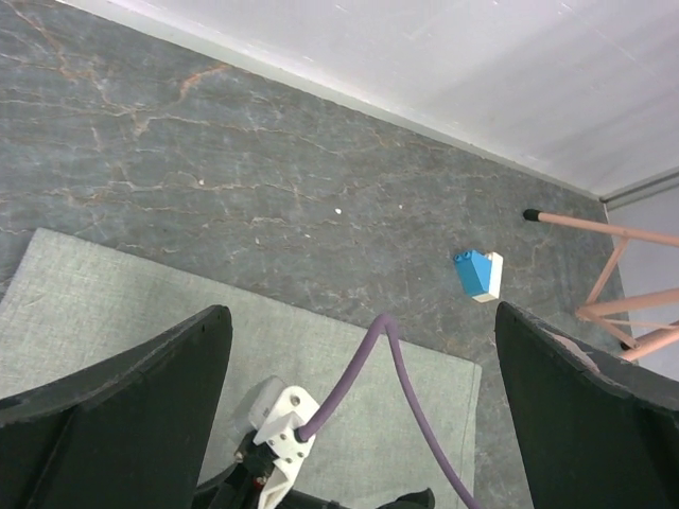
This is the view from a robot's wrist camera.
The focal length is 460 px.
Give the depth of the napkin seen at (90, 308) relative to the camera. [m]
0.383 m
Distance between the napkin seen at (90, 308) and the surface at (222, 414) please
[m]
0.142 m
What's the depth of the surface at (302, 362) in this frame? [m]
0.465 m
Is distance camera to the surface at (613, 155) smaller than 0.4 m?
No
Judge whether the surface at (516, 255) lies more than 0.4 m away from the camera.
Yes
